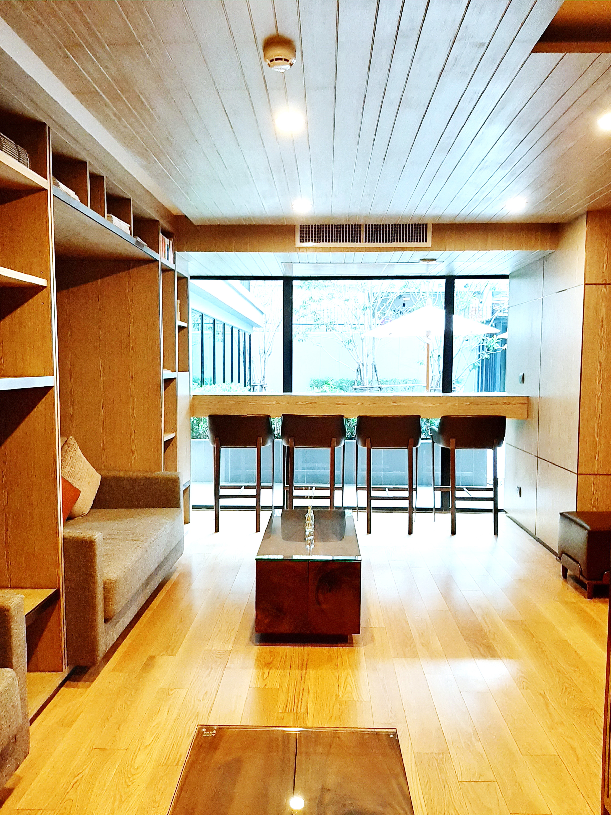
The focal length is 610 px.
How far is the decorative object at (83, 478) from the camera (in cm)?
380.3
